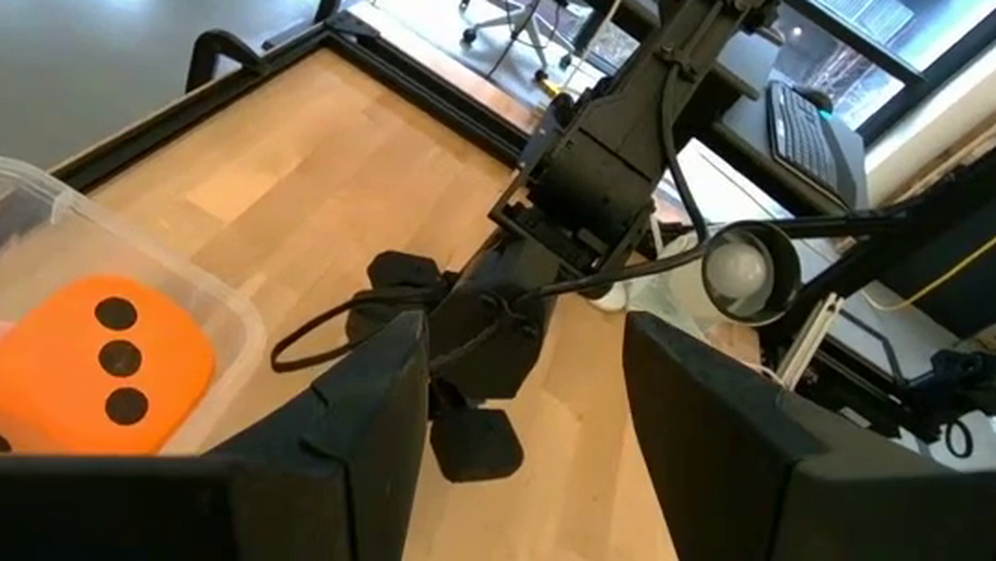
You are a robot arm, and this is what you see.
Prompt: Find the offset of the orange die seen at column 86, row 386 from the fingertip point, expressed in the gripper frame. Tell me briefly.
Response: 168 mm left, 88 mm down and 114 mm forward in the gripper frame.

